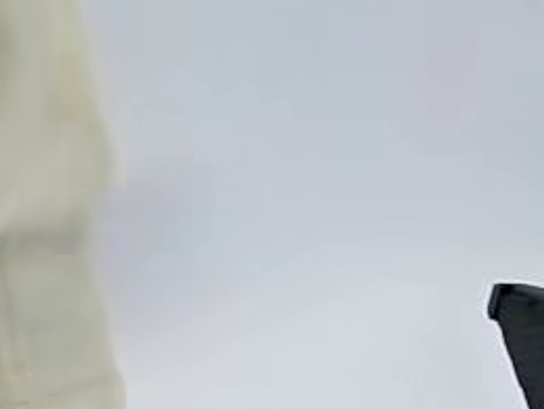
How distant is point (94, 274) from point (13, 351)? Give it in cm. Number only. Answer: 2.1
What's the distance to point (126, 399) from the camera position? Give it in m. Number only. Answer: 0.117
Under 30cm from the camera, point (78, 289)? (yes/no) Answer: yes
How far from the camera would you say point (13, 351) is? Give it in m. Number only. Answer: 0.099
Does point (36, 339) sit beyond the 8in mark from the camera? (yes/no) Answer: no
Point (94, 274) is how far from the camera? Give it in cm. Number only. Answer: 11.5
